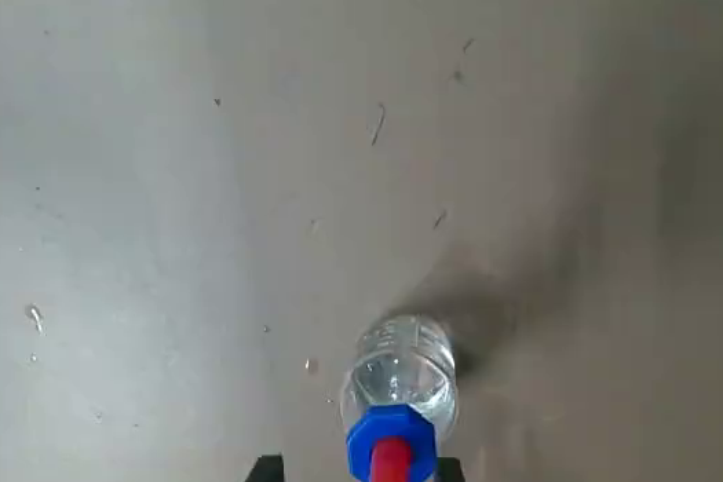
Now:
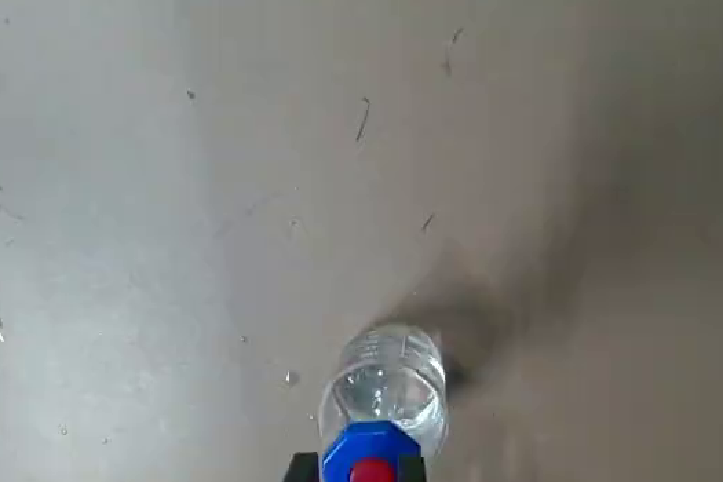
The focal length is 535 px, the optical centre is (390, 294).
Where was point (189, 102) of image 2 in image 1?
[214, 107]
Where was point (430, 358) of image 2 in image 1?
[441, 347]
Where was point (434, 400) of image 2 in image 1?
[445, 385]
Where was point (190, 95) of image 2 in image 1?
[216, 102]
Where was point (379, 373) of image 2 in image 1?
[395, 361]
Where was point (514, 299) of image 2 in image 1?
[520, 291]
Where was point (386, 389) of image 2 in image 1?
[401, 375]
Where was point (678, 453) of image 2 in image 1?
[673, 436]
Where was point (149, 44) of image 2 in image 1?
[177, 53]
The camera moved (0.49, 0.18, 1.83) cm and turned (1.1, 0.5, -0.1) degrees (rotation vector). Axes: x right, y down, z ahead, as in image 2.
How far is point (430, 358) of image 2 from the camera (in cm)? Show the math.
In image 1: (441, 347)
Lens distortion: small
Without the rotation = (441, 347) rotated by (-1.1, -0.5, 0.1) degrees = (436, 357)
Disparity in x = 436 - 430 = 6 px, too small to triangulate
Estimated depth ≈ 25.8 cm
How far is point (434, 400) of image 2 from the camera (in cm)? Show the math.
In image 1: (445, 385)
Lens distortion: small
Without the rotation = (445, 385) rotated by (-1.1, -0.5, 0.1) degrees = (440, 396)
Disparity in x = 440 - 434 = 6 px, too small to triangulate
Estimated depth ≈ 22.5 cm
